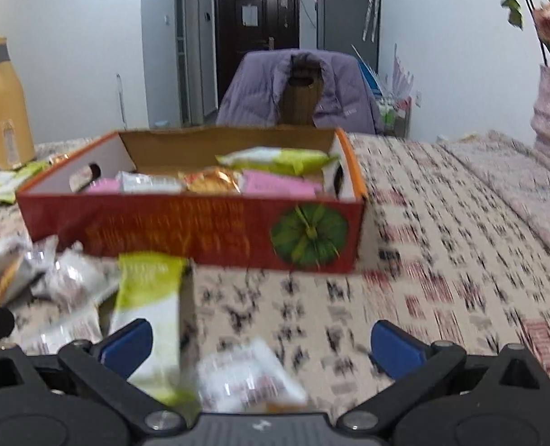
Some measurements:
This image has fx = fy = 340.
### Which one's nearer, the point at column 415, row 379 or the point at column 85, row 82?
point at column 415, row 379

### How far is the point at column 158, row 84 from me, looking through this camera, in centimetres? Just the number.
283.4

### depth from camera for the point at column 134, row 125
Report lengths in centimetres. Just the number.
272.4

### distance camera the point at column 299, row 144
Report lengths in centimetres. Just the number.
44.8

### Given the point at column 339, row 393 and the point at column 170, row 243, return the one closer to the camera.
point at column 339, row 393

